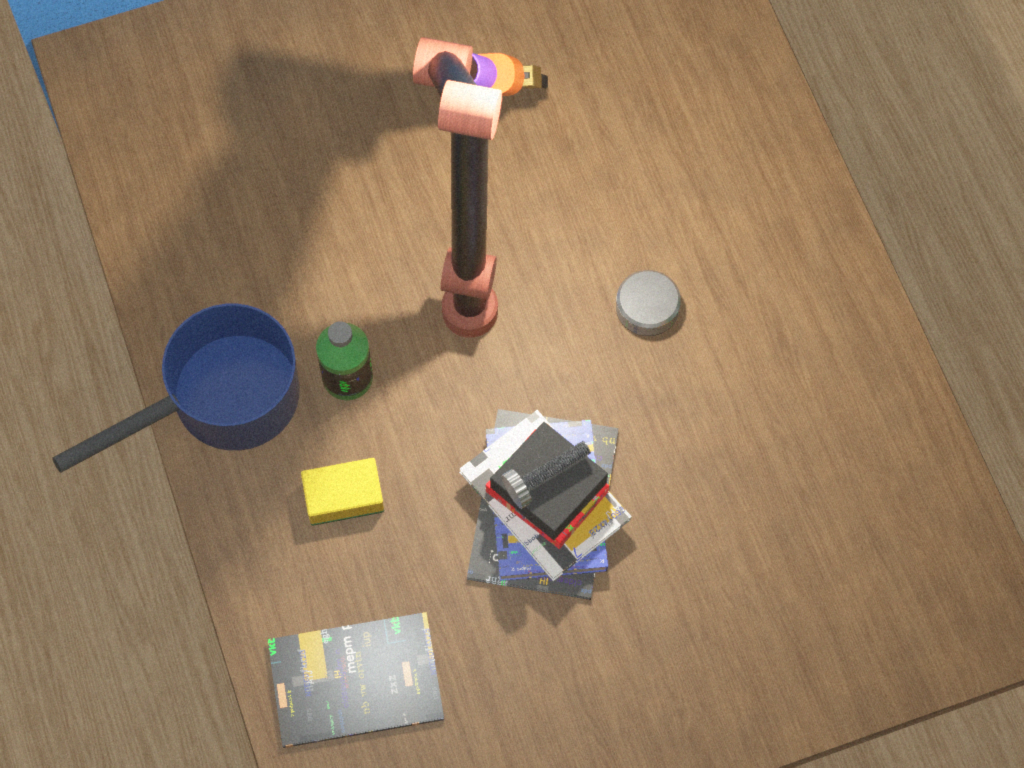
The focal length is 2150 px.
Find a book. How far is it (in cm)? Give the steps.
Pixel: (355, 680)
Endpoints: (275, 693), (435, 666)
Size in pixels = sqrt((435 - 275)^2 + (693 - 666)^2) = 162 px
Physical size: about 20.1 cm
Distance from the camera = focal length * physical size / size in pixels = 2150 * 20.1 / 162 = 266.8 cm
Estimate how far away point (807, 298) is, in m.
2.881
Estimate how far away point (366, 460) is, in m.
2.746
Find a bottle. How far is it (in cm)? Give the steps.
Pixel: (344, 361)
Endpoints: (319, 364), (369, 356)
Size in pixels = sqrt((369 - 319)^2 + (364 - 356)^2) = 51 px
Physical size: about 6.3 cm
Distance from the camera = focal length * physical size / size in pixels = 2150 * 6.3 / 51 = 265.6 cm
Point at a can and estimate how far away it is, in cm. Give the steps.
Pixel: (648, 303)
Endpoints: (648, 270), (648, 335)
Size in pixels = 335 - 270 = 65 px
Physical size: about 8.9 cm
Distance from the camera = focal length * physical size / size in pixels = 2150 * 8.9 / 65 = 294.4 cm
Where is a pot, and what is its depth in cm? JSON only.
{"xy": [217, 384], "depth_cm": 282.5}
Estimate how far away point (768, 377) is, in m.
2.836
